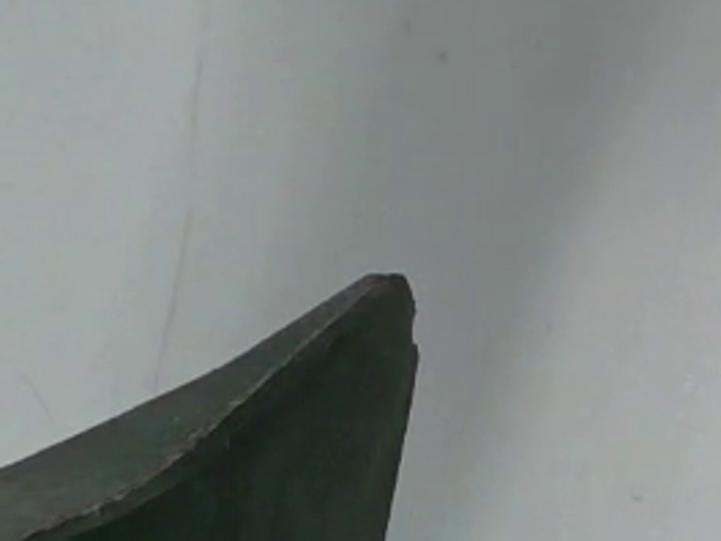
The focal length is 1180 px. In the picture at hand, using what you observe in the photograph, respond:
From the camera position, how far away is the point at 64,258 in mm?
366

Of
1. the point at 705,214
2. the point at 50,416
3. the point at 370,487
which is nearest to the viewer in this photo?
the point at 370,487

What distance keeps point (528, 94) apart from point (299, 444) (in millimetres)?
232

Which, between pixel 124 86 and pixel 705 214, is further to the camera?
pixel 124 86

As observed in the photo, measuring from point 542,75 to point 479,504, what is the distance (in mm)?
126

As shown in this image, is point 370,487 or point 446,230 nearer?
point 370,487

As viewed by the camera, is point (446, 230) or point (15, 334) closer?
point (446, 230)

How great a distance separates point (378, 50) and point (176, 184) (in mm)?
69

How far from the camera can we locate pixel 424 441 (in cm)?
35.3

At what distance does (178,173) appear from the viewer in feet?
1.16

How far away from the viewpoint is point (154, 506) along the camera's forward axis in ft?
0.28

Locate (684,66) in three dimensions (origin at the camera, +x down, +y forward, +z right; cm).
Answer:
(-5.6, 31.5, 8.9)

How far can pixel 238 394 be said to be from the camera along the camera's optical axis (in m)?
0.11

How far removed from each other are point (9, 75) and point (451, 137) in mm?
124

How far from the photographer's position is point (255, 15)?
0.34m

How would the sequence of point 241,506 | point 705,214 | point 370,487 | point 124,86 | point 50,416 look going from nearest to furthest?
point 241,506
point 370,487
point 705,214
point 124,86
point 50,416

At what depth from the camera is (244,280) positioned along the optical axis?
0.36m

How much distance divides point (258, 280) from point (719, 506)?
0.486 ft

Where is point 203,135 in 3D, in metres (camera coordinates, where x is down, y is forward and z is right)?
(-0.038, 0.350, -0.042)

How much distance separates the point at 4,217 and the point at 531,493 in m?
0.17

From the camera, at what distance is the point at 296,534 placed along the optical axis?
112mm

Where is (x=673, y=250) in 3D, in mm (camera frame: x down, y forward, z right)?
(-5, 326, 88)

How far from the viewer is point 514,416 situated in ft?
1.13
